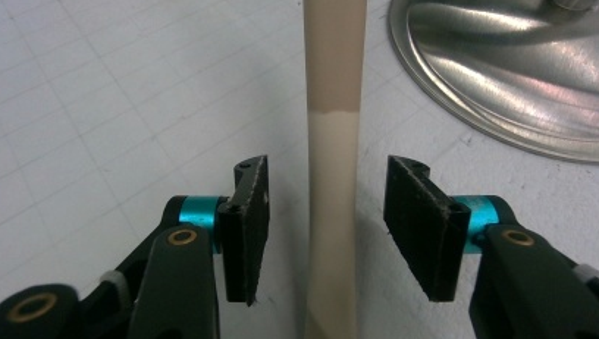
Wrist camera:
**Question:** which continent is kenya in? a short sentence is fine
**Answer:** kenya is in africa.

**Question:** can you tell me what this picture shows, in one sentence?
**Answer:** a black gripper with two fingers is open around a long tan stick-like object, with part of a round shiny metal object on the pale surface at the top right.

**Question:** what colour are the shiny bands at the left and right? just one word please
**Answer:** teal

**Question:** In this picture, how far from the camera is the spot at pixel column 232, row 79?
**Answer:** 14.2 cm.

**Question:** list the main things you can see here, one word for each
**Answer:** gripper, stick, metalware, surface

